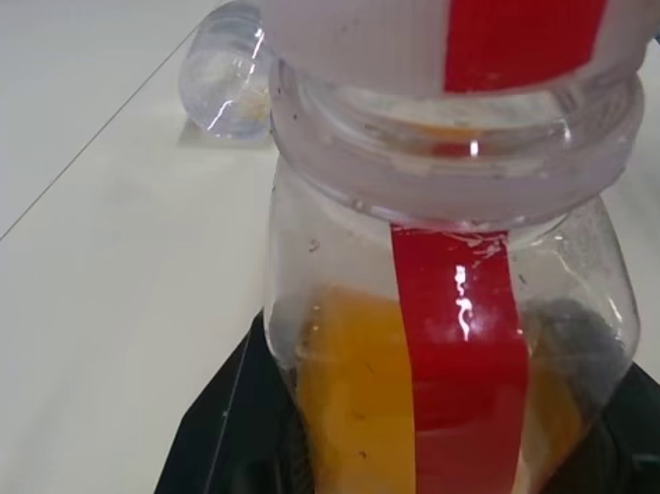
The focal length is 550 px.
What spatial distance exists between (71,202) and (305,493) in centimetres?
27.3

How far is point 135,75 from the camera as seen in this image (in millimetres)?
409

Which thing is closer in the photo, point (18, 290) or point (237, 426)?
point (237, 426)

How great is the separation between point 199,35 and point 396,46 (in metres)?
0.273

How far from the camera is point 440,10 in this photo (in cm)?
6.8

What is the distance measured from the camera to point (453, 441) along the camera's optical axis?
59 millimetres

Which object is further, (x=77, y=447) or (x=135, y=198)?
(x=135, y=198)

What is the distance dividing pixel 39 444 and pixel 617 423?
192 mm

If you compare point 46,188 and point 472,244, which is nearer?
point 472,244

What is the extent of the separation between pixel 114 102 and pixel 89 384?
0.232 meters

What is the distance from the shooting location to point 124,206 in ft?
0.968

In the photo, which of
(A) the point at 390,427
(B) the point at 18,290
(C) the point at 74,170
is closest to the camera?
(A) the point at 390,427

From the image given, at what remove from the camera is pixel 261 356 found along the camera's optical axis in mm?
71

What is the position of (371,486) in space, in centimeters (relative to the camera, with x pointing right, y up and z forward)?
(0.5, -2.9, 6.5)

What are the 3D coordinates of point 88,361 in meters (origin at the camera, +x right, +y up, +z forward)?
(-0.094, -0.045, 0.220)

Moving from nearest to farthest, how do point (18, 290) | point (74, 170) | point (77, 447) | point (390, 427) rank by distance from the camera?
point (390, 427), point (77, 447), point (18, 290), point (74, 170)

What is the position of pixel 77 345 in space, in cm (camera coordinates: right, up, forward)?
(-10.1, -4.0, 22.5)

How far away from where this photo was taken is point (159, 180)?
0.313 metres

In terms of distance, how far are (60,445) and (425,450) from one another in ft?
0.566

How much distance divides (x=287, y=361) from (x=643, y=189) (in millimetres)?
284

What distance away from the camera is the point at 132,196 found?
30.1 cm

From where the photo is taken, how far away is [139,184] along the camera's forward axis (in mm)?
310

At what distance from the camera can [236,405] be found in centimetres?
6.5
